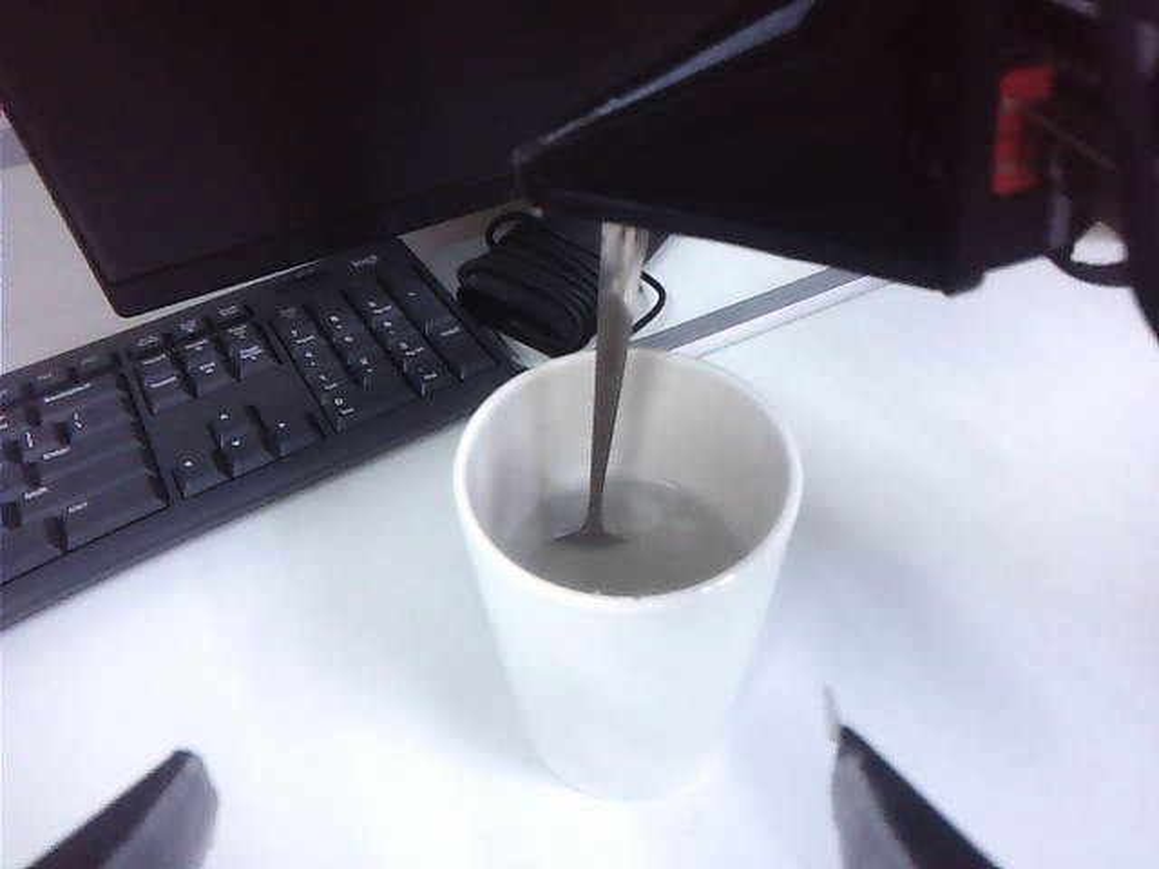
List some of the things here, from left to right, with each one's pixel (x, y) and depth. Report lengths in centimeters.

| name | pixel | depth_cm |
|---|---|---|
| black keyboard | [120, 449] | 34.5 |
| black monitor | [187, 149] | 28.6 |
| black cable bundle | [535, 285] | 40.6 |
| white cup | [622, 697] | 20.3 |

